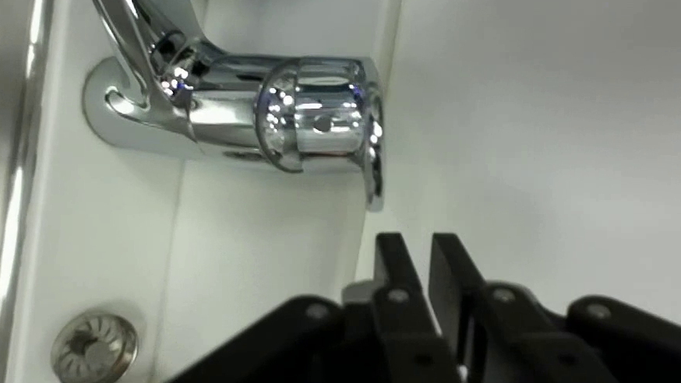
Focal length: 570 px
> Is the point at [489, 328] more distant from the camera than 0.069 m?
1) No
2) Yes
2)
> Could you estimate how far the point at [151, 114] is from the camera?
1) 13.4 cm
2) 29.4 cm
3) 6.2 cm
2)
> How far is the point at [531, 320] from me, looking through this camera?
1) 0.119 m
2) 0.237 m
1)
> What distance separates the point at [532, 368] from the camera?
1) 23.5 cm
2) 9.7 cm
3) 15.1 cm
2)
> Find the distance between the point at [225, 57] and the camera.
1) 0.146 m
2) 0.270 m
2)
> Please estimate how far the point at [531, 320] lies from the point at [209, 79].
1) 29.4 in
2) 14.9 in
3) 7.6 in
3)
